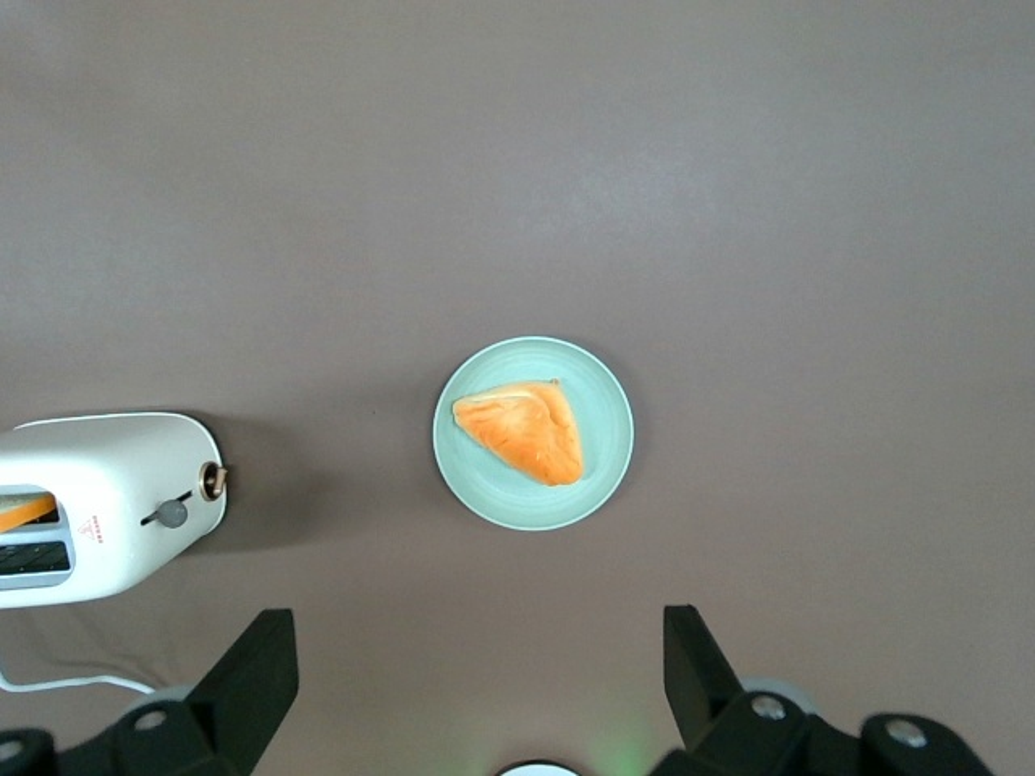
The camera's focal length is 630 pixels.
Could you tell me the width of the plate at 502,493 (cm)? around 20.2 centimeters
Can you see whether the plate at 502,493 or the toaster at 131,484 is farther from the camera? the plate
